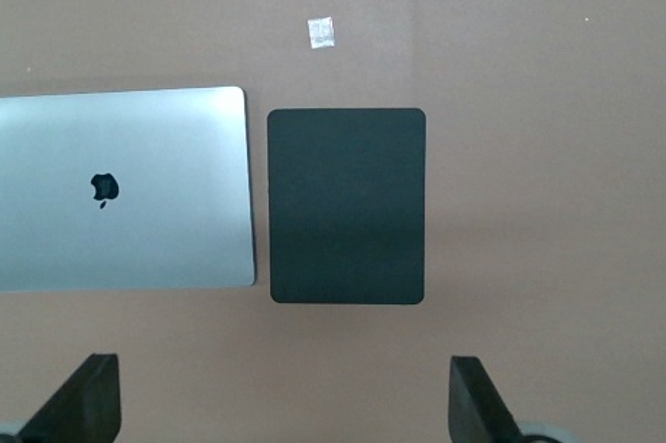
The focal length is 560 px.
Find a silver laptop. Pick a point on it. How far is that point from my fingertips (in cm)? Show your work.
Where the fingertips would meet: pixel (285, 369), depth ~ 16.4 cm
Silver laptop: pixel (106, 191), depth ~ 58.9 cm
Forward = object depth - fingertip depth = 58.9 - 16.4 = 42.5 cm
Right of the fingertips ~ -21.6 cm
Down from the fingertips ~ -2.7 cm
Distance = sqrt(forward**2 + right**2 + down**2) = sqrt(42.5**2 + (-21.6)**2 + (-2.7)**2) = 47.8 cm
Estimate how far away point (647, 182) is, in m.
0.563
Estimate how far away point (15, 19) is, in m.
0.585
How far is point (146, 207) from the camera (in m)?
0.587
